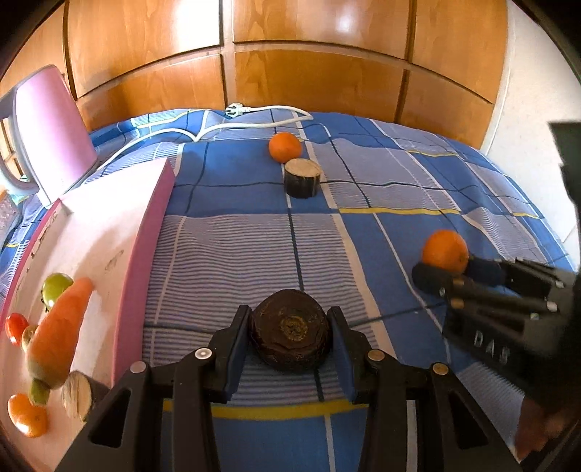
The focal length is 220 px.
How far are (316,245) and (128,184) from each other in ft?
0.69

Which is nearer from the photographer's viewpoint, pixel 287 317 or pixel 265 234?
pixel 287 317

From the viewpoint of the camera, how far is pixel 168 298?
4.97 inches

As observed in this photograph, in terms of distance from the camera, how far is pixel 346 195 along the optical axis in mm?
209

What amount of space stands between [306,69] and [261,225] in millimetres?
370

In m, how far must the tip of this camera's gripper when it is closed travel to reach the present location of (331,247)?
0.06

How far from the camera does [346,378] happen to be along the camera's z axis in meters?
0.07

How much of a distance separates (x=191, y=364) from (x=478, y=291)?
0.13m

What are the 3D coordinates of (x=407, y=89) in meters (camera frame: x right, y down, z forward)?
(0.270, -0.373, 0.350)

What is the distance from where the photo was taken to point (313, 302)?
0.11 metres

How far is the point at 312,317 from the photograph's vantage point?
0.336ft

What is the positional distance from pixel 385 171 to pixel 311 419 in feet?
0.88

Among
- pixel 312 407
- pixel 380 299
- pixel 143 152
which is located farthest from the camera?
pixel 143 152

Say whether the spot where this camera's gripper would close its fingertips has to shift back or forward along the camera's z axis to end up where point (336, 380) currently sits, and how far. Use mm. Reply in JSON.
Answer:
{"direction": "back", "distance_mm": 31}

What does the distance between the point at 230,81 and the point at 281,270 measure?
1.325 feet

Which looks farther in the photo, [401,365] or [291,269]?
[291,269]

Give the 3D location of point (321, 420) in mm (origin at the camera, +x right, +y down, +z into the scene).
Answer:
(16, 81, 85)

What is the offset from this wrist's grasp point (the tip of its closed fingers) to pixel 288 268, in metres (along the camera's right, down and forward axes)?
(0.000, -0.025, 0.018)

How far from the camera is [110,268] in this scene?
0.14m

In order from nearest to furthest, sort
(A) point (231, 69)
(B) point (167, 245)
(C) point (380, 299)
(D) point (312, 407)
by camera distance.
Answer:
(D) point (312, 407) < (C) point (380, 299) < (B) point (167, 245) < (A) point (231, 69)

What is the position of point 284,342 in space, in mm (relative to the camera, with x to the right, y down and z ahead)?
(-2, 40, 94)

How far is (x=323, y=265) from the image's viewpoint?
5.93 inches

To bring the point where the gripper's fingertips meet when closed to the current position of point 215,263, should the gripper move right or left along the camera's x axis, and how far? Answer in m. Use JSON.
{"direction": "left", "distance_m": 0.050}

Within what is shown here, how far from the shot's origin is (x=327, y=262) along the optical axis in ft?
0.50

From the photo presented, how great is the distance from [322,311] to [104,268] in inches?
6.60

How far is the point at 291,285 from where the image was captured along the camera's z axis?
13.9 centimetres

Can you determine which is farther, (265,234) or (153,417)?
(265,234)
